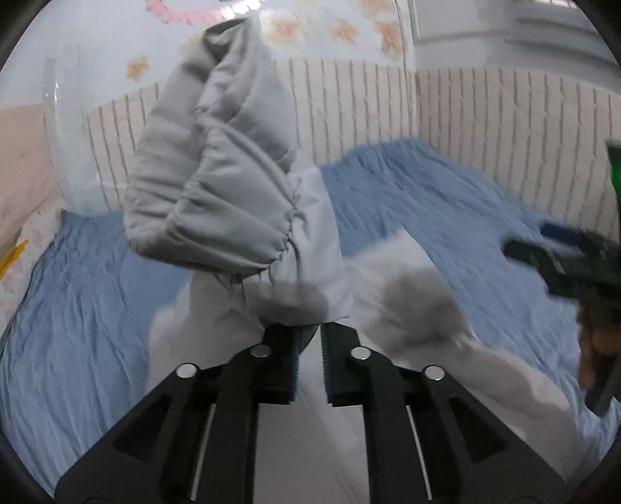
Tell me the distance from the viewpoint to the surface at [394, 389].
around 57 mm
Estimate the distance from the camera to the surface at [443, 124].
around 1071 mm
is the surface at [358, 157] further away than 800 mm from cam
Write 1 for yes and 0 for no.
1
